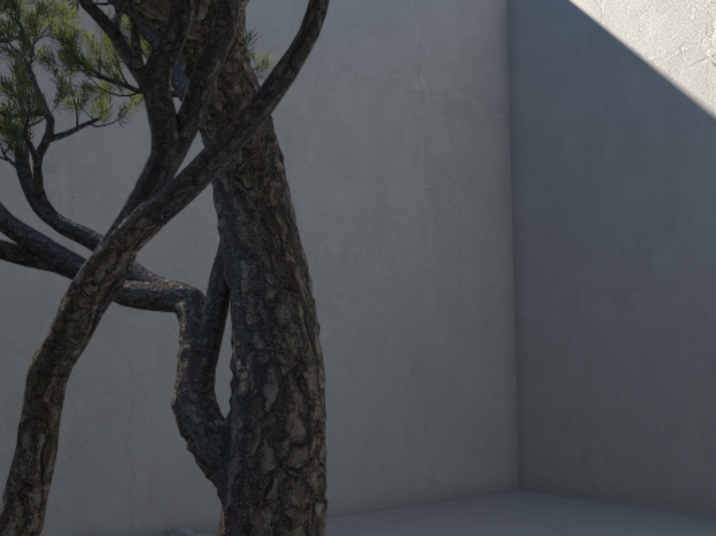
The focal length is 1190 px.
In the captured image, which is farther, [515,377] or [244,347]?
[515,377]

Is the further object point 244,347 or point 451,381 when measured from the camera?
point 451,381

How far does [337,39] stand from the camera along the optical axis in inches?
214

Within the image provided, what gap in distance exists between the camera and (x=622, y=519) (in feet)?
16.2

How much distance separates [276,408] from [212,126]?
44 cm

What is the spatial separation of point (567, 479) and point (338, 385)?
124 cm

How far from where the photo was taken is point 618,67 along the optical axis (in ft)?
17.7

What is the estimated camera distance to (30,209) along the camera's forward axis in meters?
4.59

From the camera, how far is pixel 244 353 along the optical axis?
177 cm

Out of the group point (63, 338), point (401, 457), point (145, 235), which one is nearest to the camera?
point (145, 235)

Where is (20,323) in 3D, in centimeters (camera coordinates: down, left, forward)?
(21, 126, 455)

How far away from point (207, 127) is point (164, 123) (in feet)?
1.80

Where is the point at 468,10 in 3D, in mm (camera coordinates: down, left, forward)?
(-1288, -553, 5891)

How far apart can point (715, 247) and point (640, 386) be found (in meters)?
0.75

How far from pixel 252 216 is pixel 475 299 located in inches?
161

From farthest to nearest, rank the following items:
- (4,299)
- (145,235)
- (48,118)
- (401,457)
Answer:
(401,457) > (4,299) > (48,118) > (145,235)

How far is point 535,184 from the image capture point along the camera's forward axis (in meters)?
5.85

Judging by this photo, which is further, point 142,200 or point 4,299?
point 4,299

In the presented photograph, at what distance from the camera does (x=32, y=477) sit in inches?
57.9

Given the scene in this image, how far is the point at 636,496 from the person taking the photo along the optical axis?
529cm

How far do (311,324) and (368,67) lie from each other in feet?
12.6

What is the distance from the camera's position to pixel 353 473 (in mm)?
5369

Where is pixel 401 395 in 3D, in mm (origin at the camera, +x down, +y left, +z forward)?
(598, -205, 5542)
